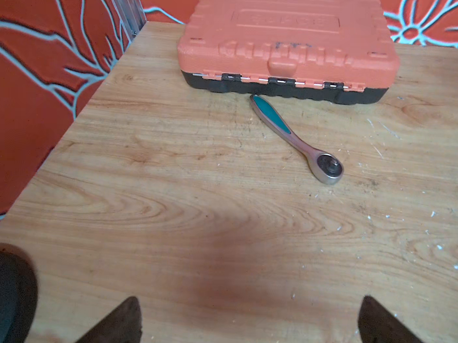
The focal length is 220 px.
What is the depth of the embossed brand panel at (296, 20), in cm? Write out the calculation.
Real span ≈ 13.6 cm
Endpoints: (235, 17), (339, 23)
Span in the image = √((339 - 235)² + (23 - 17)²) = 104 px
Depth = focal length · real span / span in the image = 220 · 13.6 / 104 = 28.8 cm
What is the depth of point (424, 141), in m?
0.26
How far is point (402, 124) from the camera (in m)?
0.28
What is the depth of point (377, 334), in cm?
8.2
